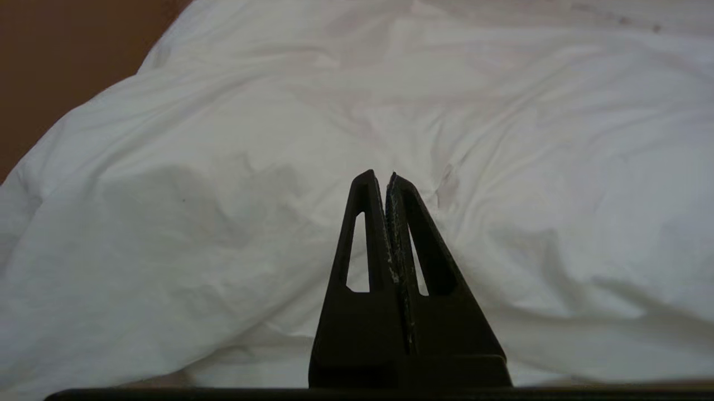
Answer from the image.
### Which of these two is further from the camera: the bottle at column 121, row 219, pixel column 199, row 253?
There isn't a bottle in this view.

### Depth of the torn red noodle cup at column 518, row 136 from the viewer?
I don't see a torn red noodle cup.

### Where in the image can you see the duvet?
column 357, row 112

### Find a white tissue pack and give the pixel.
This photo doesn't show any white tissue pack.

